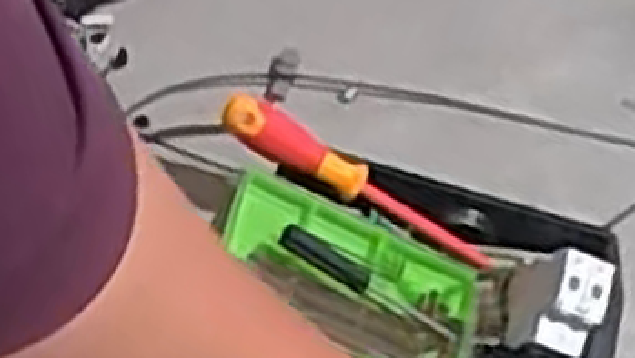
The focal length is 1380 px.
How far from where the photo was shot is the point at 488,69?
111.1 cm

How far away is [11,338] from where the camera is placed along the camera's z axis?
0.298m

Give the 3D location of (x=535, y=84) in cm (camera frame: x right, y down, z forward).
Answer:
(17.3, -7.5, 111.1)

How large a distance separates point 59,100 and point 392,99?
0.785m

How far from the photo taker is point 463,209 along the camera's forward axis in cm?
99.3

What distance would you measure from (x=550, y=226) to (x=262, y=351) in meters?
0.676

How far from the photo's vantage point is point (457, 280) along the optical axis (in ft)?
3.217

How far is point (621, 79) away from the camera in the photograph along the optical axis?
45.12 inches

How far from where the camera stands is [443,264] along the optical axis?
988 millimetres

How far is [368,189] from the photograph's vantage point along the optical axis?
98.1cm

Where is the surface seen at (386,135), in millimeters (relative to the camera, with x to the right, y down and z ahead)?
(53, -34, 1079)

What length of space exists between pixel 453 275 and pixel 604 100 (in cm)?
24.2

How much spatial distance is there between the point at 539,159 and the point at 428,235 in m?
0.151

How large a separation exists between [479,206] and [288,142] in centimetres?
14.6

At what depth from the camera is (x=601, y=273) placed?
3.116 ft

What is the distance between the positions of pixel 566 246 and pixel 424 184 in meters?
0.107

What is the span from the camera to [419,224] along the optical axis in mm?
994

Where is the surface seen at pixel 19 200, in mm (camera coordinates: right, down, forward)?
(-65, 5, 296)
